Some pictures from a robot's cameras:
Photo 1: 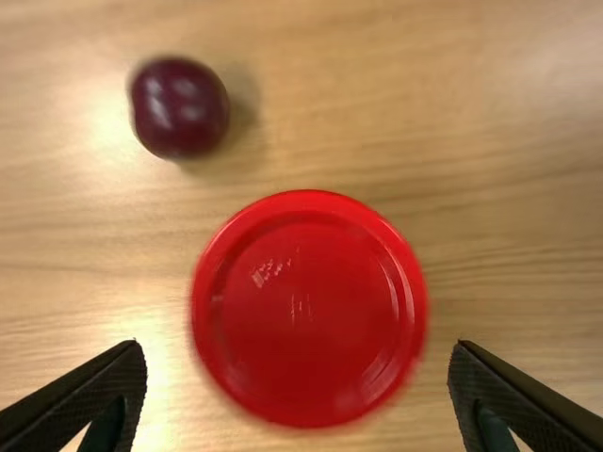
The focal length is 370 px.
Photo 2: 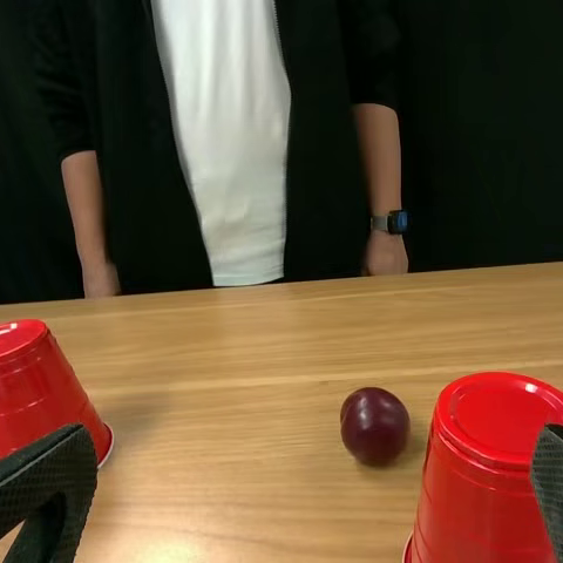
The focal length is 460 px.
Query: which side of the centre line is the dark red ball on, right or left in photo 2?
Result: right
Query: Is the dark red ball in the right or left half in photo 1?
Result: left
